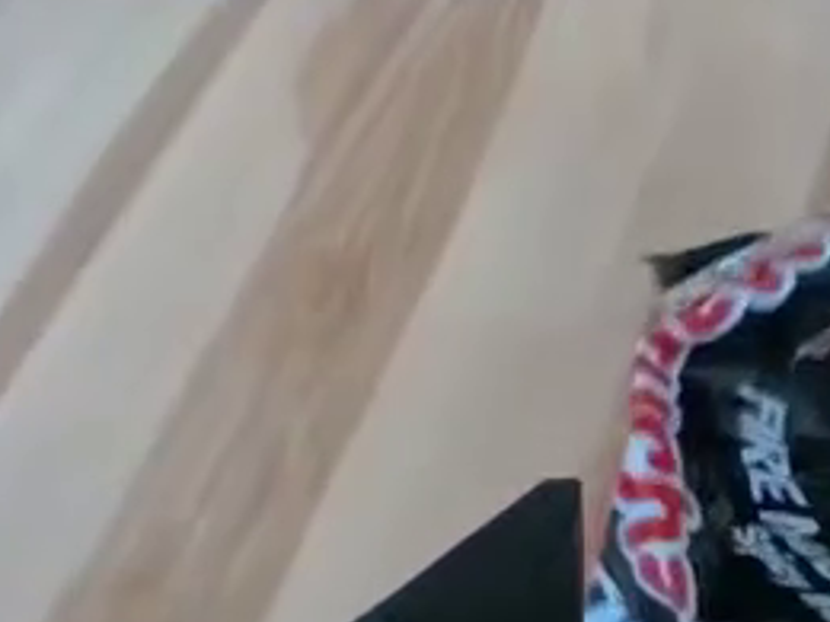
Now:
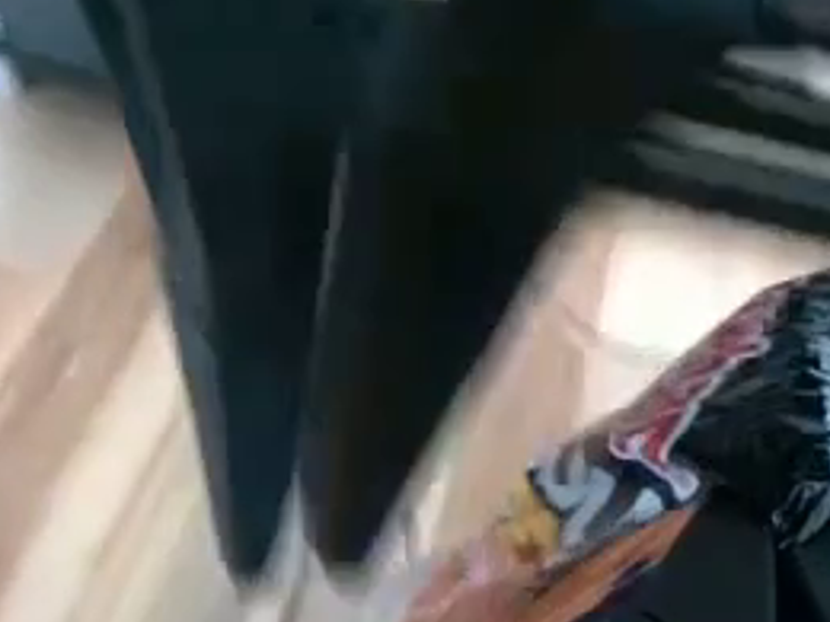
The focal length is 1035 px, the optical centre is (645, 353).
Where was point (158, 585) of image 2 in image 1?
out of view
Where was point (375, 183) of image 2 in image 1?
moved
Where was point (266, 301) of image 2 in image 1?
moved
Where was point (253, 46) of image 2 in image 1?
moved
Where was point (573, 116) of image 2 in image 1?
moved
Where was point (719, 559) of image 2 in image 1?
on the gripper
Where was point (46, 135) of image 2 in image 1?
out of view
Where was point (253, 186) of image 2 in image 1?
moved
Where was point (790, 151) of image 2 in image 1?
out of view
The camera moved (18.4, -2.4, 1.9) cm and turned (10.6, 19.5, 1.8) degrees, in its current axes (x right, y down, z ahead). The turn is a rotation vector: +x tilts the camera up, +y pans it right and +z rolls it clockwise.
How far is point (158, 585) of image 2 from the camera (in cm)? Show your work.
Same point in image 1: out of view, so can't triangulate
Estimated depth ≈ 27.2 cm
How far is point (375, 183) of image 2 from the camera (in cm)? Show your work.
Same point in image 1: it moved, so can't triangulate
Estimated depth ≈ 10.6 cm
